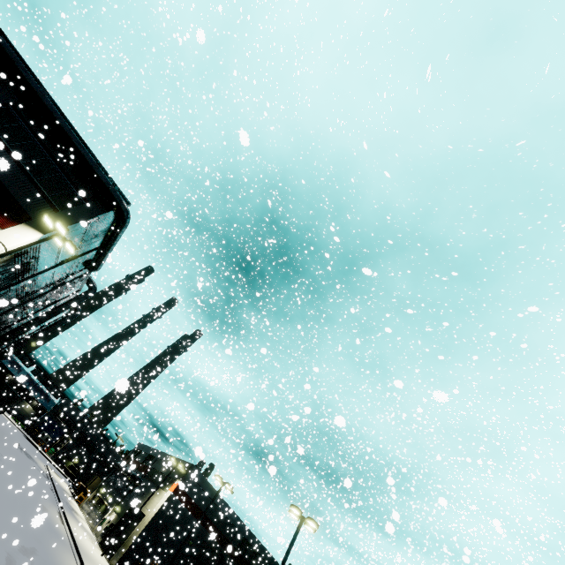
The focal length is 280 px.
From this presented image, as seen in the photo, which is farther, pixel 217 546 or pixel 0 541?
pixel 217 546

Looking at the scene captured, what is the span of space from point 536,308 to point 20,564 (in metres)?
23.2

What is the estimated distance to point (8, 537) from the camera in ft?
49.1

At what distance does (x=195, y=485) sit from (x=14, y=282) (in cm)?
3058

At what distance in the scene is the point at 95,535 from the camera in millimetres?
35125

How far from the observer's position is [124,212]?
62.3 ft

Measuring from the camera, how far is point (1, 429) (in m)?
42.2

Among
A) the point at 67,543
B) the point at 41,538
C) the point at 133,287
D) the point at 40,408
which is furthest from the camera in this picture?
the point at 40,408

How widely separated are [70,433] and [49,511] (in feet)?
204

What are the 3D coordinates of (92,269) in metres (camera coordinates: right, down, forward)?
(-17.92, -1.21, 26.61)

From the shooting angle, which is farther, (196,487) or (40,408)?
(40,408)

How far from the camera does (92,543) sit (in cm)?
2936

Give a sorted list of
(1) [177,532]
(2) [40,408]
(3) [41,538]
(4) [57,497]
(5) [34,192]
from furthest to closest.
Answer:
(2) [40,408]
(4) [57,497]
(1) [177,532]
(3) [41,538]
(5) [34,192]

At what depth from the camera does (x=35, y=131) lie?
58.5 feet

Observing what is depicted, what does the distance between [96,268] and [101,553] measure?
28478 millimetres

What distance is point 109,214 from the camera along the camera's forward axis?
19.8 meters

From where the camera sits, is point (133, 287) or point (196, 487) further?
point (196, 487)

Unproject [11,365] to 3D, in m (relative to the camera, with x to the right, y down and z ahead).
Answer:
(-71.30, 21.75, 74.44)

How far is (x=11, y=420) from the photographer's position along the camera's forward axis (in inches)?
2427

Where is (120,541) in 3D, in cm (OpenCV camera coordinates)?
(-1822, 2915, 3178)

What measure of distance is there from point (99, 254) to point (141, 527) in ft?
98.6

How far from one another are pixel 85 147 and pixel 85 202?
354 centimetres

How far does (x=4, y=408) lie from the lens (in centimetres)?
3350
